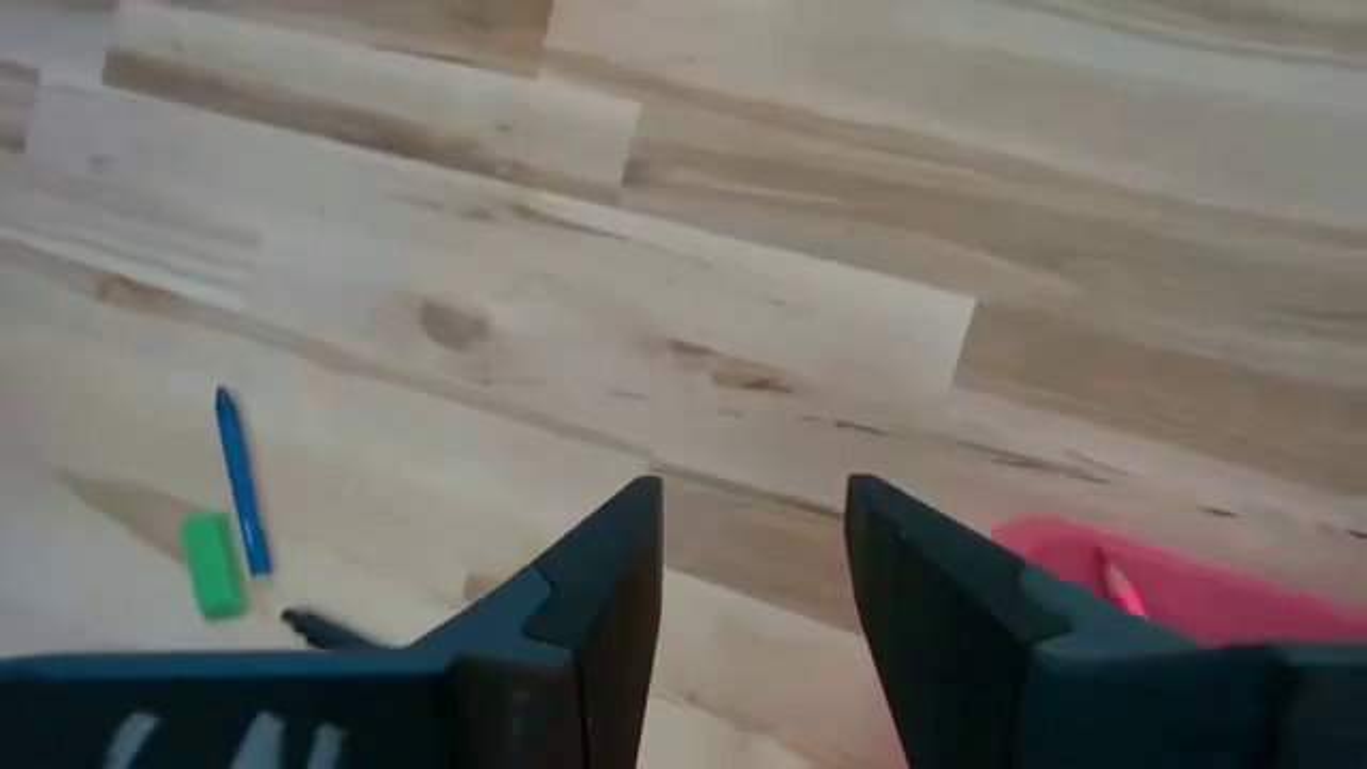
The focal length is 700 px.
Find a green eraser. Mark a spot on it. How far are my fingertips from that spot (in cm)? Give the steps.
Where the fingertips would meet: at (765, 504), depth: about 10.9 cm
Green eraser: at (206, 526), depth: about 32.2 cm
Forward = object depth - fingertip depth = 32.2 - 10.9 = 21.3 cm
Right of the fingertips: about -24.2 cm
Down from the fingertips: about 4.7 cm
Total distance = sqrt(forward^2 + right^2 + down^2) = sqrt(21.3^2 + (-24.2)^2 + 4.7^2) = 32.6 cm
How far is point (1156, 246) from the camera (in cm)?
23.6
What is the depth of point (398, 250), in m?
0.303
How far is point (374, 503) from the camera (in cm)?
30.5
